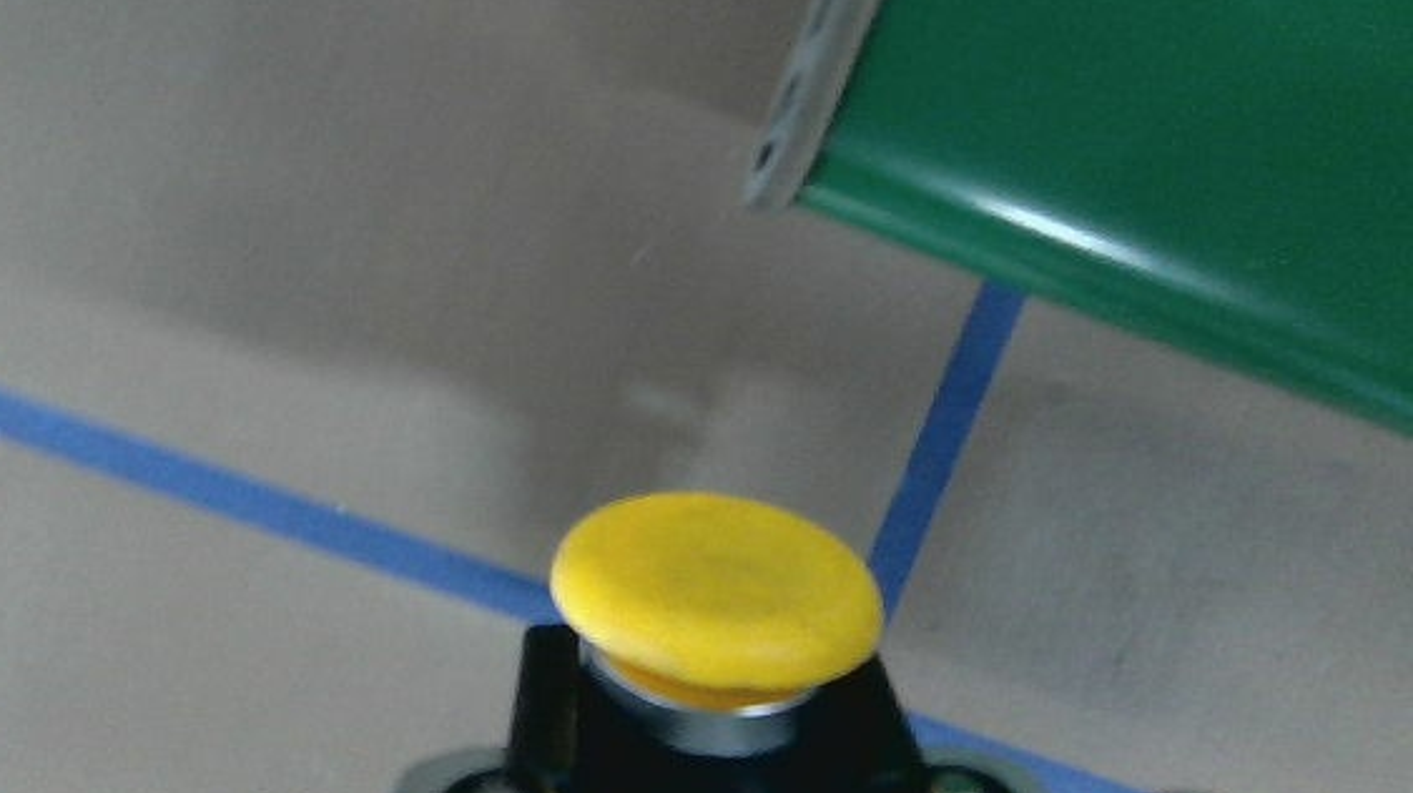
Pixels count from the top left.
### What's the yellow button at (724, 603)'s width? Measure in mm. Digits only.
40

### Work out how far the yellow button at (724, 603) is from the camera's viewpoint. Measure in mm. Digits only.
137

